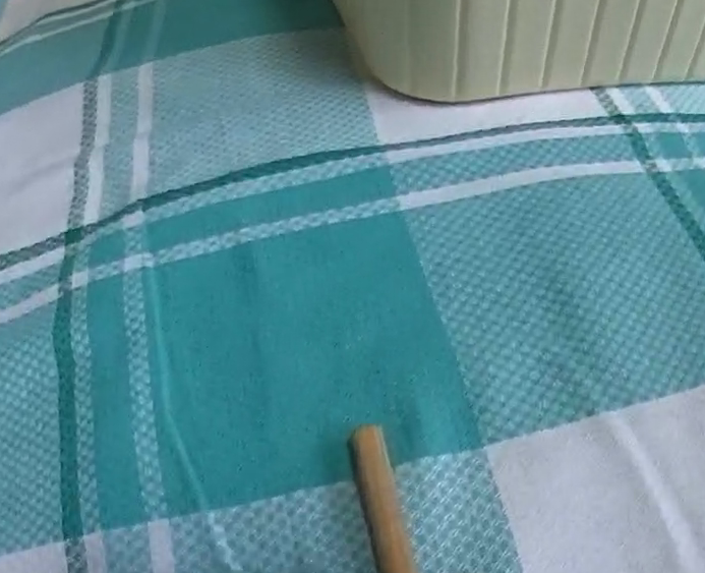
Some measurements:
**How far into the scene is the point at (524, 310), counting from the camera in centimeters?**
14.8 centimeters

**distance camera the point at (112, 245)
I need it in centimeters.**
17.4 centimeters

**Give the depth of the point at (550, 483) relative to the camera. I need it in centimeters.**
12.3 centimeters

**What's the length of the vector from the point at (112, 245) to the point at (682, 309) in centimeters?**
15.6 centimeters

**Looking at this photo, is the point at (682, 309) or the point at (656, 86) farther from where the picture was taken?**
the point at (656, 86)

**Please tell me the depth of the point at (413, 467) as seen from the camera. I need it in centimeters.**
12.7 centimeters

